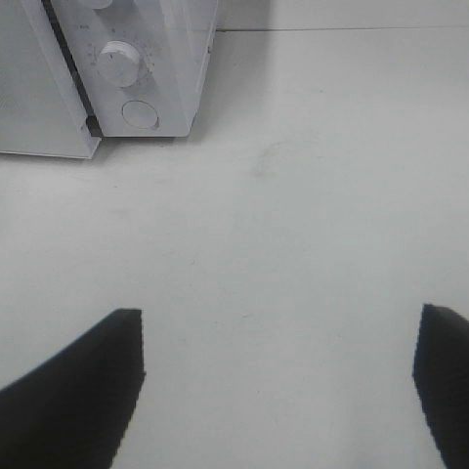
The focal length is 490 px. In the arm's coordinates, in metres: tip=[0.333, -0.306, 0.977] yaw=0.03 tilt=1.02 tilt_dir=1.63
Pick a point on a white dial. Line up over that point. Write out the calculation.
White dial: at (119, 61)
Spot straight below the gripper: below the picture
Offset right in the picture ≈ -0.143 m
Offset up in the picture ≈ 0.326 m
Picture right, in the arm's axes = (cos(yaw), sin(yaw)) = (cos(0.03), sin(0.03)) = (1.000, 0.030)
Picture up, in the arm's axes = (-sin(yaw), cos(yaw)) = (-0.030, 1.000)
Move = offset right * picture right + offset up * picture up = -0.143 * (1.000, 0.030) + 0.326 * (-0.030, 1.000) = (-0.153, 0.322) m
Goal = tip + move = (0.333, -0.306) + (-0.153, 0.322) = (0.180, 0.016) m
Length of the move = sqrt((-0.153)^2 + 0.322^2) = 0.357 m
Lined up before moving (within 0.02 m)? 0.357 >= 0.02, so no
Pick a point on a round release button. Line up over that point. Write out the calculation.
Round release button: at (139, 114)
Spot straight below the gripper: below the picture
Offset right in the picture ≈ -0.146 m
Offset up in the picture ≈ 0.340 m
Picture right, in the arm's axes = (cos(yaw), sin(yaw)) = (cos(0.03), sin(0.03)) = (1.000, 0.030)
Picture up, in the arm's axes = (-sin(yaw), cos(yaw)) = (-0.030, 1.000)
Move = offset right * picture right + offset up * picture up = -0.146 * (1.000, 0.030) + 0.340 * (-0.030, 1.000) = (-0.156, 0.336) m
Goal = tip + move = (0.333, -0.306) + (-0.156, 0.336) = (0.177, 0.030) m
Length of the move = sqrt((-0.156)^2 + 0.336^2) = 0.370 m
Lined up before moving (within 0.02 m)? 0.370 >= 0.02, so no
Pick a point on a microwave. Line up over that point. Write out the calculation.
Microwave: at (65, 73)
Spot straight below the gripper: below the picture
Offset right in the picture ≈ -0.207 m
Offset up in the picture ≈ 0.348 m
Picture right, in the arm's axes = (cos(yaw), sin(yaw)) = (cos(0.03), sin(0.03)) = (1.000, 0.030)
Picture up, in the arm's axes = (-sin(yaw), cos(yaw)) = (-0.030, 1.000)
Move = offset right * picture right + offset up * picture up = -0.207 * (1.000, 0.030) + 0.348 * (-0.030, 1.000) = (-0.217, 0.342) m
Goal = tip + move = (0.333, -0.306) + (-0.217, 0.342) = (0.116, 0.036) m
Length of the move = sqrt((-0.217)^2 + 0.342^2) = 0.405 m
Lined up before moving (within 0.02 m)? 0.405 >= 0.02, so no
